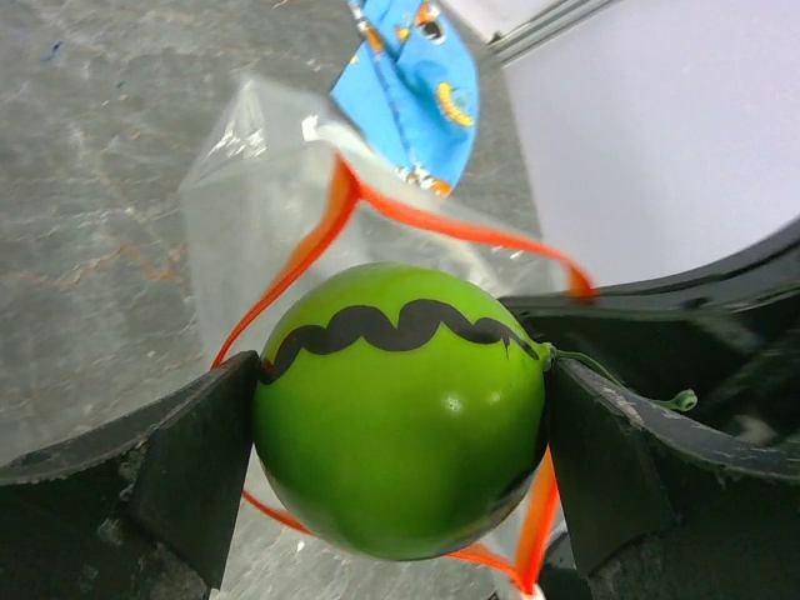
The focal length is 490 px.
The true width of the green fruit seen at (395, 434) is 2.7 inches.
